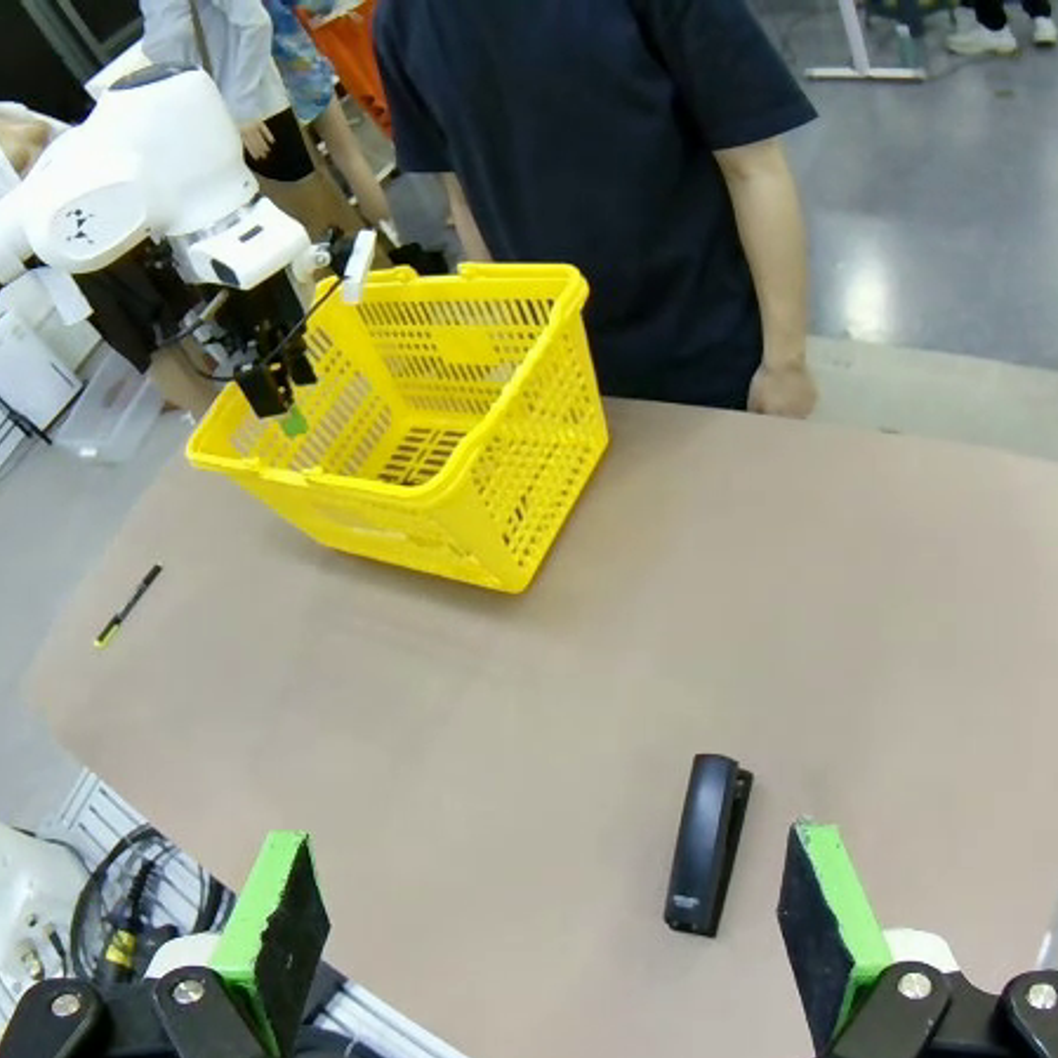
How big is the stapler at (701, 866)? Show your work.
Physical size ≈ 11.6 cm
Endpoints: (688, 931), (726, 756)
Size in the image = √((726 − 688)² + (931 − 756)²) = 179 px
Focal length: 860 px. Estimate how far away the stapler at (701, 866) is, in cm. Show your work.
Distance from the camera = focal length × physical size / size in the image = 860 × 11.6 / 179 = 55.7 cm
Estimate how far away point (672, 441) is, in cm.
78.7
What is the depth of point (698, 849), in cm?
52.4
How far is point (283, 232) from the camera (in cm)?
58.6
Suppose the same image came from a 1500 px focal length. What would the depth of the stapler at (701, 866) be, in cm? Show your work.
Distance from the camera = focal length × physical size / size in the image = 1500 × 11.6 / 179 = 97.2 cm
